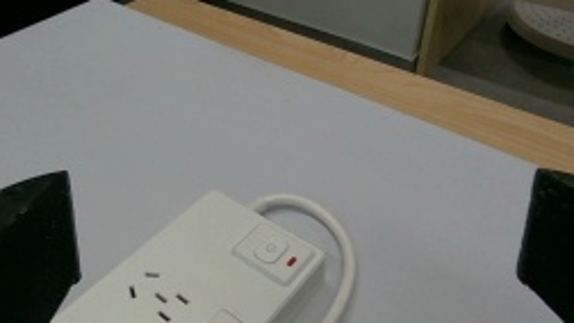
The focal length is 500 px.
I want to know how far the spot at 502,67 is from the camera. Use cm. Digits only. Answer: 163.9
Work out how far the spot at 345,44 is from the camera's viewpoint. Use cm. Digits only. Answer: 160.9
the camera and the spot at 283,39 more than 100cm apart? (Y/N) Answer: N
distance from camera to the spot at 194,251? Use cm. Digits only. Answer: 27.0
